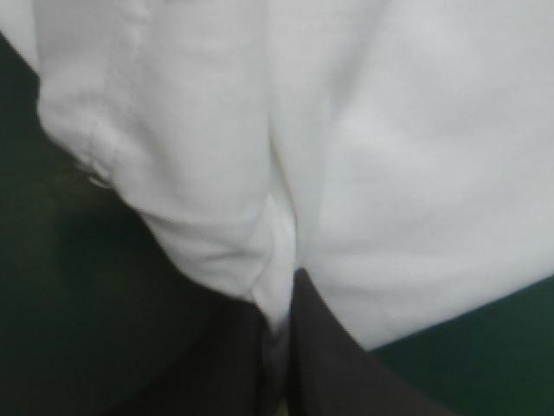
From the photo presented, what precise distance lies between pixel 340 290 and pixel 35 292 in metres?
0.077

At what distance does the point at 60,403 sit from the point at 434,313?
10.4 centimetres

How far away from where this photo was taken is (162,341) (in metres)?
0.114

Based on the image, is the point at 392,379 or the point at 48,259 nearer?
the point at 392,379

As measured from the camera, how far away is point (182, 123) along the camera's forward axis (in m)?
0.089

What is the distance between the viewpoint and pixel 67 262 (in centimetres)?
10.6

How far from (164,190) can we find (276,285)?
1.34 inches

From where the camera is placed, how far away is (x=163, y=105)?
0.288ft

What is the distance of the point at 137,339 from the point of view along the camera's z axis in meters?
0.113

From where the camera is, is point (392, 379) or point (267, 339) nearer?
point (392, 379)

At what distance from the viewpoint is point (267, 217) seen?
0.101m

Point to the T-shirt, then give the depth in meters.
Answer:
(286, 191), 0.102 meters

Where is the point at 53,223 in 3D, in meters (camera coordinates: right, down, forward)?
(-0.052, 0.009, 0.103)

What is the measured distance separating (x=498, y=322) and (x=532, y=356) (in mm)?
17

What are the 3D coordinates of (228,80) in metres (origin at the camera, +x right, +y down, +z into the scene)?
(-0.009, -0.022, 0.090)

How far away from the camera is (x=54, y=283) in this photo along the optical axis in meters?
0.107

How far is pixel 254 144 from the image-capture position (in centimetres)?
9.5
